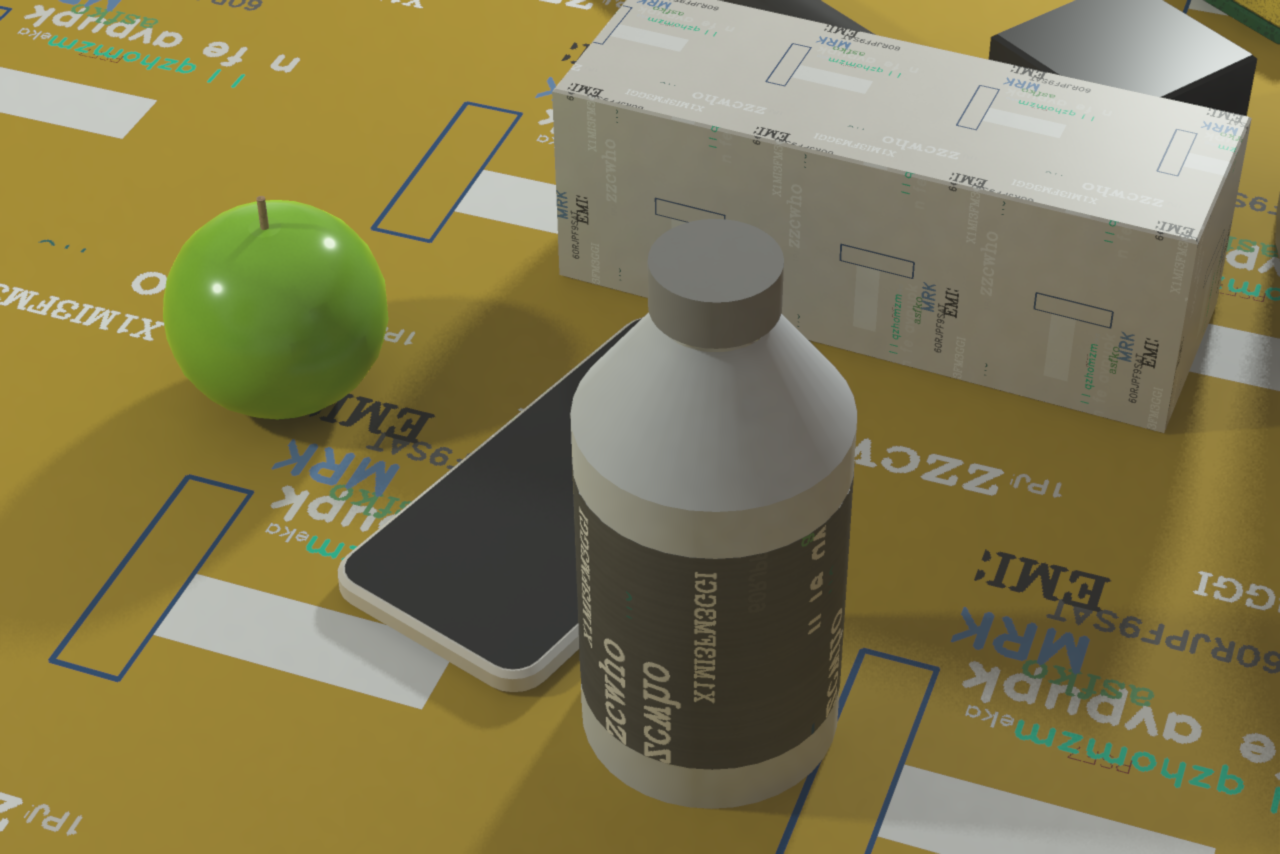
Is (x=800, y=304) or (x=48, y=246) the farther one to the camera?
(x=48, y=246)

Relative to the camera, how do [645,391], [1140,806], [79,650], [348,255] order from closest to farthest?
[645,391] → [1140,806] → [79,650] → [348,255]

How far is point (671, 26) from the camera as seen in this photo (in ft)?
2.457

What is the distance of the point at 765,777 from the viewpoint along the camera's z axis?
0.605m

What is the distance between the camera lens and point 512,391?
0.729m

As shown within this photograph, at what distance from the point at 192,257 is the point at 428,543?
0.108 meters

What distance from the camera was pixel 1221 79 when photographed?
751 mm

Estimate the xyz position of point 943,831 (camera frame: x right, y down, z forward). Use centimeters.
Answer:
(7.5, 10.0, 60.3)

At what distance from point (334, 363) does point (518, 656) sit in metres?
0.110

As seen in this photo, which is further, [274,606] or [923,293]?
[923,293]

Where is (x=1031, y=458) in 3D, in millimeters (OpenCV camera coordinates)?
(113, 9, 705)

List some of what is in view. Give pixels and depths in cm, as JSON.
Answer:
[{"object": "bottle", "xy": [712, 530], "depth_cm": 54.5}]

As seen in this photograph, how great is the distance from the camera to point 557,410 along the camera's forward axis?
2.330 feet

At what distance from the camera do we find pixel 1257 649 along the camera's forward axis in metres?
0.648

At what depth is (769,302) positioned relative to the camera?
53.2 centimetres

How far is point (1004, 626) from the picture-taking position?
25.79 inches

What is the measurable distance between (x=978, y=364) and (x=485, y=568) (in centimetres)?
16.5

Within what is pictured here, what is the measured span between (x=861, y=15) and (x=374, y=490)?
29.5cm
